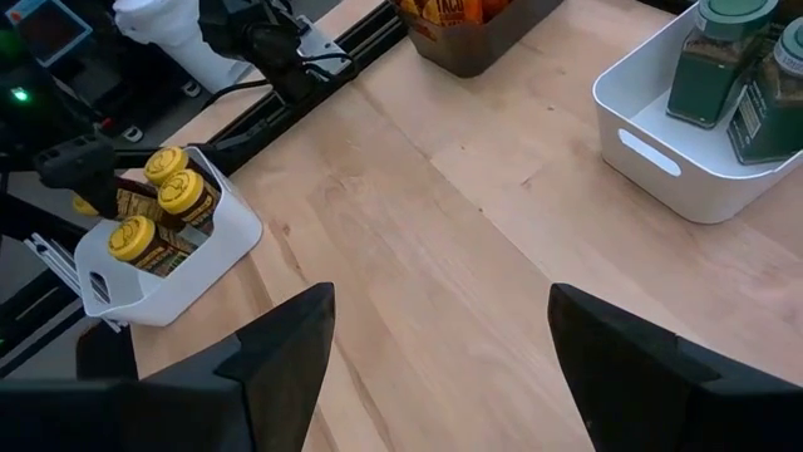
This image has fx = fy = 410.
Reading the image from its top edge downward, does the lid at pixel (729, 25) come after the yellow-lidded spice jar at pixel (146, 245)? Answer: No.
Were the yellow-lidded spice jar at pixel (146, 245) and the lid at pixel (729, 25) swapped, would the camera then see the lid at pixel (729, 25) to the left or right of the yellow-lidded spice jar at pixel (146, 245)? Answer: Left.
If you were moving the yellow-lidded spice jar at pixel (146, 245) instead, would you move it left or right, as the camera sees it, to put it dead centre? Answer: Right.
